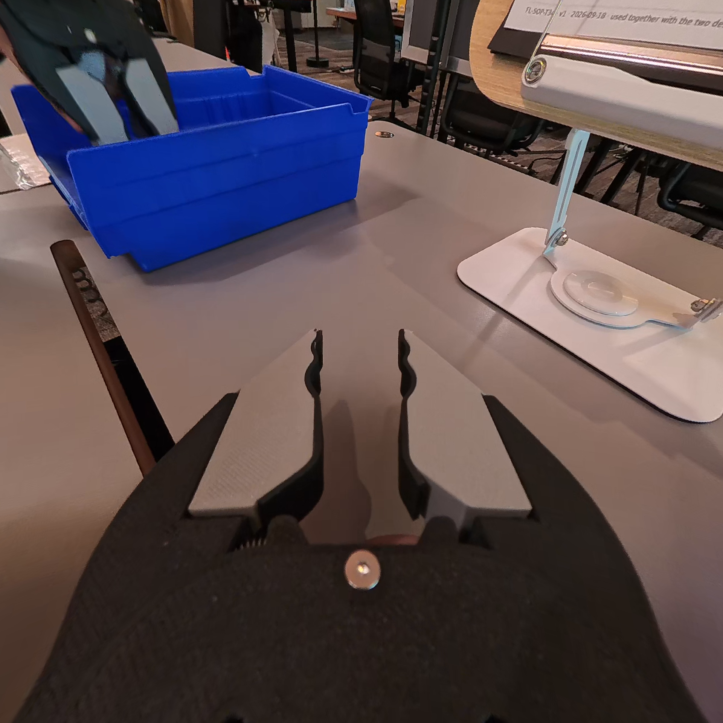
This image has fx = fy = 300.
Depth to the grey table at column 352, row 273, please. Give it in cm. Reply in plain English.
Along the camera's viewing axis, the grey table at column 352, row 273 is 29.8 cm out.

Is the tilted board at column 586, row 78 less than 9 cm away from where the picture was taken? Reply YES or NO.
NO

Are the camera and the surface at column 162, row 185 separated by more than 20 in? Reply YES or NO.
NO

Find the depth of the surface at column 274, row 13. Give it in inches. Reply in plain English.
Relative to the camera, the surface at column 274, row 13 sits at a depth of 164.4 in.

